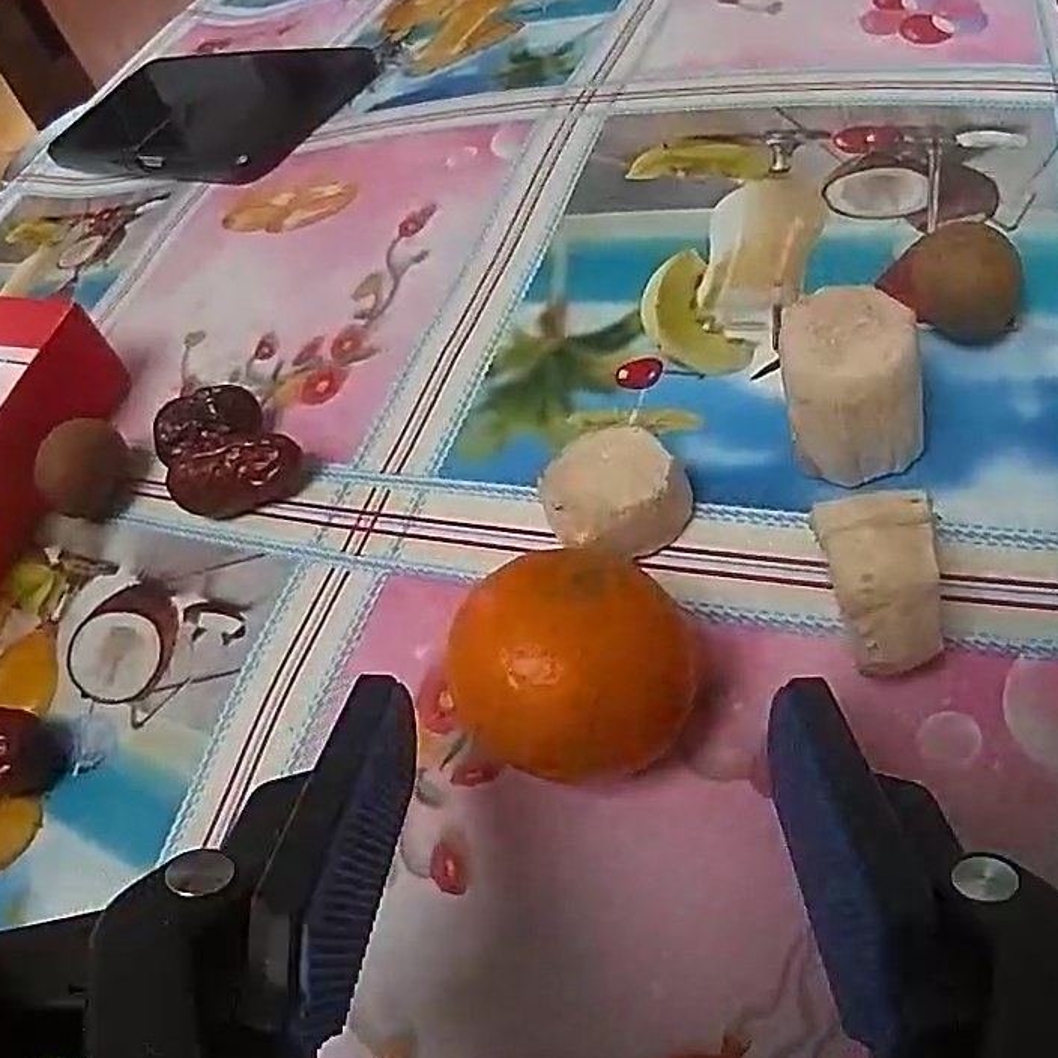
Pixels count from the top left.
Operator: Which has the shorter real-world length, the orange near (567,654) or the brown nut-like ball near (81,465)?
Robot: brown nut-like ball
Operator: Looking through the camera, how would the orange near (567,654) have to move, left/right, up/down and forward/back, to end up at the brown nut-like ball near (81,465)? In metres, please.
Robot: left by 0.12, then up by 0.02, then forward by 0.08
